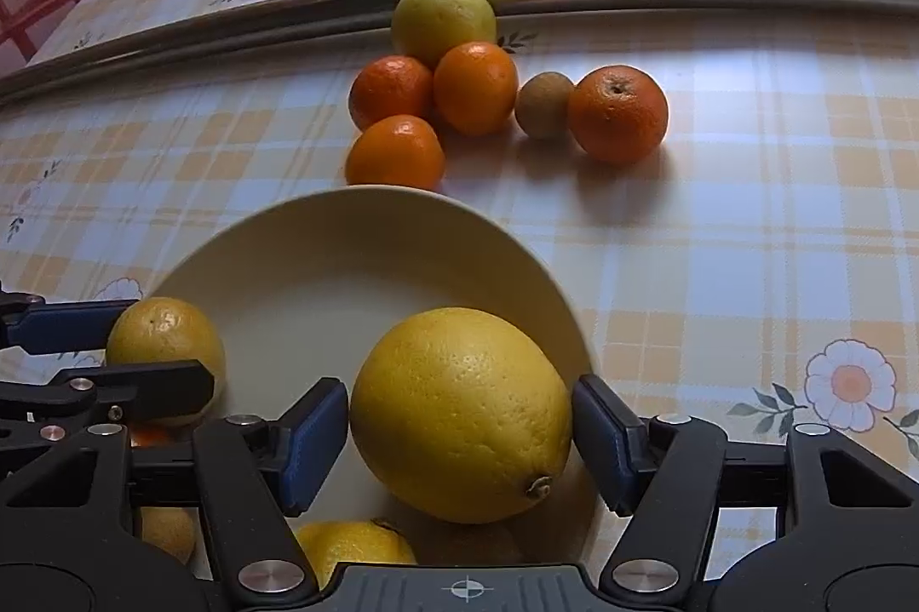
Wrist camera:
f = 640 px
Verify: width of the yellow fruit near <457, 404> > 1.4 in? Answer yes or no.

Yes.

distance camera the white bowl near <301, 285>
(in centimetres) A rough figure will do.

24 cm.

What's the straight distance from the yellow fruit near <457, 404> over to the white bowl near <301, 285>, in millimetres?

135 mm.

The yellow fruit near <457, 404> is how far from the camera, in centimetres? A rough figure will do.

12 cm.

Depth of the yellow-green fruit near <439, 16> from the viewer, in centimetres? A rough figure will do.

26 cm.

